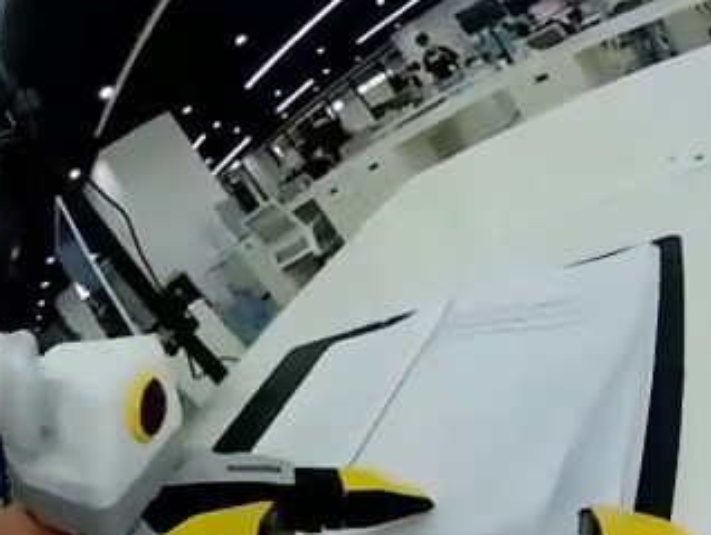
(1) distance camera the spot at pixel (x=343, y=182)
[centimeters]
Solution: around 306.1 centimeters
(2) distance camera the spot at pixel (x=513, y=482)
[centimeters]
Solution: around 19.1 centimeters
(3) Camera-to-spot at pixel (x=253, y=357) range (centimeters)?
Solution: around 73.4 centimeters
